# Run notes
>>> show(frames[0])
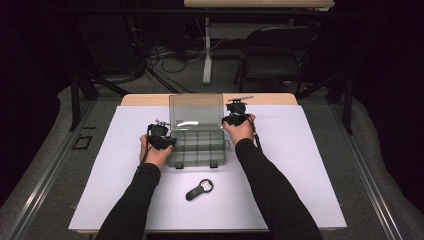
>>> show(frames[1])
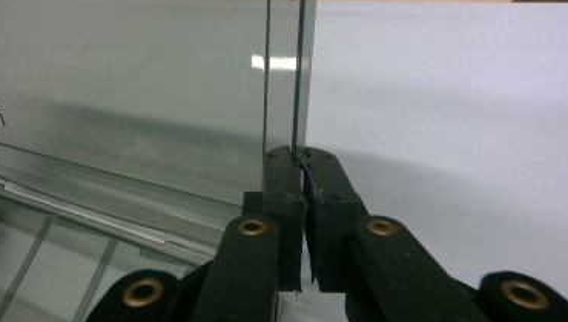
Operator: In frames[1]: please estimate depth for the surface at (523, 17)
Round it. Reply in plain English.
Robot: The distance between the lens and the surface at (523, 17) is 17 centimeters.
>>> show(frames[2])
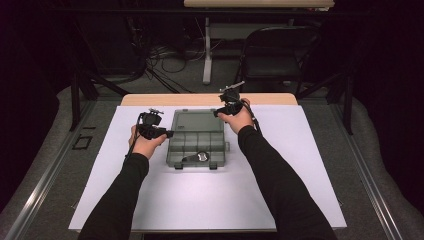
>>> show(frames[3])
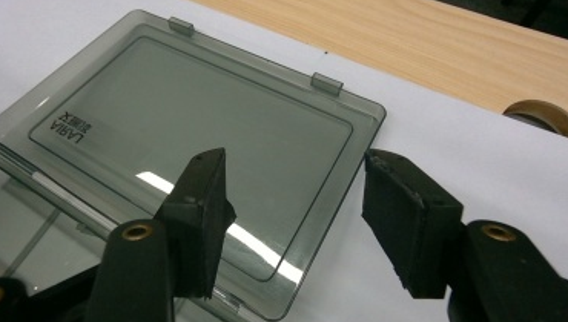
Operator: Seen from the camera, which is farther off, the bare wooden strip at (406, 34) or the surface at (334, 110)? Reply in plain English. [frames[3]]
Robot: From the camera's viewpoint, the farther of the bare wooden strip at (406, 34) and the surface at (334, 110) is the bare wooden strip at (406, 34).
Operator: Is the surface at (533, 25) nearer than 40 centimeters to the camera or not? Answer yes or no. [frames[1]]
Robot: yes
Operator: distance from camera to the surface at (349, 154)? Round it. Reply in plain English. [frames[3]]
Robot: The surface at (349, 154) is at a depth of 20 centimeters.
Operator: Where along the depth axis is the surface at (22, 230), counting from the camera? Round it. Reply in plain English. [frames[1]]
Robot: Judging by eye, the surface at (22, 230) is 19 centimeters from the camera.
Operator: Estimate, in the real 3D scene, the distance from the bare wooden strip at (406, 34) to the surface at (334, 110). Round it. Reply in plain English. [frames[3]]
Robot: In the real scene, the bare wooden strip at (406, 34) and the surface at (334, 110) are separated by 11 centimeters, point to point.
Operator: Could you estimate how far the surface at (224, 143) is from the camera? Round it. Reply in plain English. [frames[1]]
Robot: The surface at (224, 143) is at a depth of 18 centimeters.
